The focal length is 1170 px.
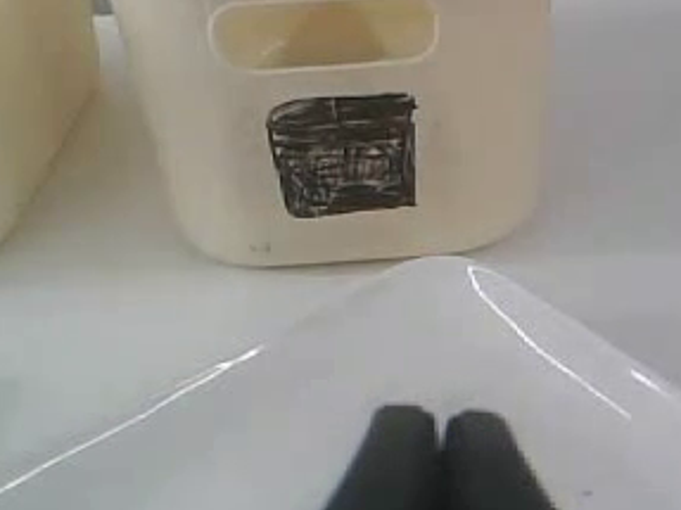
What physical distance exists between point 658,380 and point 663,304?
7.0 centimetres

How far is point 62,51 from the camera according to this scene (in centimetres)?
57.8

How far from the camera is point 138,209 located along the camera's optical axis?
1.792ft

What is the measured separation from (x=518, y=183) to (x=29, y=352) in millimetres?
202

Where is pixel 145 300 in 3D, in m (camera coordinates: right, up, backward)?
(-0.078, -0.018, -0.484)

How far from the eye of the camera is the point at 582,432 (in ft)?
1.25

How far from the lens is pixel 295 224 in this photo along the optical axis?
47.1 centimetres

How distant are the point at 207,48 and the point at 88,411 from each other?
0.14 m

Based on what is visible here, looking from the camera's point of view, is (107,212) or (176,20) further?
(107,212)

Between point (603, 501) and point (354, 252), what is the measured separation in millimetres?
165

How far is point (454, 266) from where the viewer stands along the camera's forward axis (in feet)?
1.45

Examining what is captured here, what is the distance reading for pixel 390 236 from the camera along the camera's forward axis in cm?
47.6

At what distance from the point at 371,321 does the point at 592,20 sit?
1.117ft

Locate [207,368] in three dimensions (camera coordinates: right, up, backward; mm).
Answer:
(-45, -38, -408)

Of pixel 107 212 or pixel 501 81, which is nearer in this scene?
pixel 501 81

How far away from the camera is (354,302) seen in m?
0.43

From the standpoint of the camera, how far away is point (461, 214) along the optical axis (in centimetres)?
47.2

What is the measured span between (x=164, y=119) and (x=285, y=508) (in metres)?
0.16

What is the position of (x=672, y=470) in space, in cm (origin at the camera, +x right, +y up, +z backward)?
(10.3, -6.7, -36.1)

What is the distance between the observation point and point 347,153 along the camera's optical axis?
0.45m
